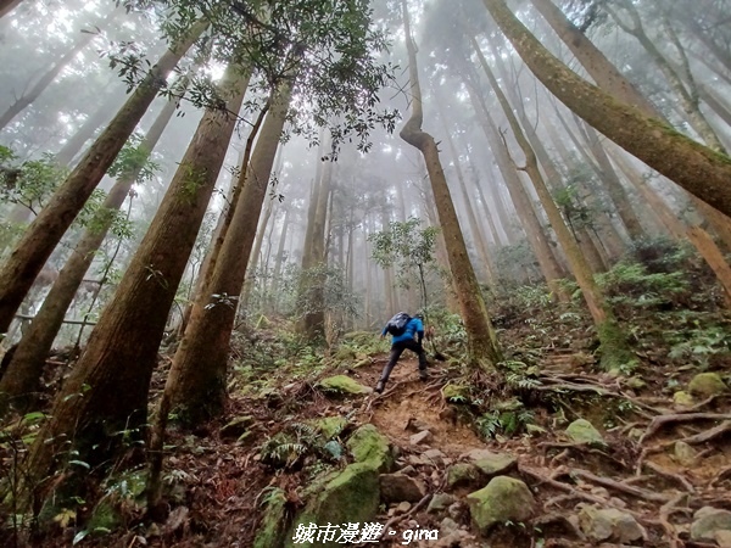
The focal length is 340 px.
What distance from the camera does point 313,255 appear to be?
45.0ft

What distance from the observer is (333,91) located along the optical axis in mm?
5082

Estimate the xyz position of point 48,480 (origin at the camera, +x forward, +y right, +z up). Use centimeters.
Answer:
(297, -280, -182)

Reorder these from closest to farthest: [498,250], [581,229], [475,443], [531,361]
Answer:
1. [475,443]
2. [531,361]
3. [581,229]
4. [498,250]

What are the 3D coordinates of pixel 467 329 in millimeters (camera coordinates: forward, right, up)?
(6328, 1910, -1041)

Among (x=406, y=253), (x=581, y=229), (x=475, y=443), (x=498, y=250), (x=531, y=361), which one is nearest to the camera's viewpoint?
(x=475, y=443)

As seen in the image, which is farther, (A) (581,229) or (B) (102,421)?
(A) (581,229)

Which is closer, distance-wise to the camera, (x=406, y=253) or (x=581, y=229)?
(x=406, y=253)

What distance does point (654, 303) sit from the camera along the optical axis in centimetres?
787

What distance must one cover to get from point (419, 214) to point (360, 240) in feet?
27.6

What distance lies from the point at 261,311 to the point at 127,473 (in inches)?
487

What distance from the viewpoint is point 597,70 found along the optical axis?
737 cm

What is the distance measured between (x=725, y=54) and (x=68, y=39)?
116 feet

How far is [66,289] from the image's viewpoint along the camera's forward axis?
6605 millimetres

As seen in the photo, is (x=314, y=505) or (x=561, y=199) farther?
(x=561, y=199)

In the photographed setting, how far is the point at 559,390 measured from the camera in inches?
207

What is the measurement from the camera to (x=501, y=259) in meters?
19.8

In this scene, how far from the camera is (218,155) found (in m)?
5.32

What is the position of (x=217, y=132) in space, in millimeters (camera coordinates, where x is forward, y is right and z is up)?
(5355, -2352, 2255)

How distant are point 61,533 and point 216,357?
8.42ft

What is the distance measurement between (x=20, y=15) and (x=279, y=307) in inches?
930

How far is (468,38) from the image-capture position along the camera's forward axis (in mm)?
18000

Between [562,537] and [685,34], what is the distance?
83.8ft
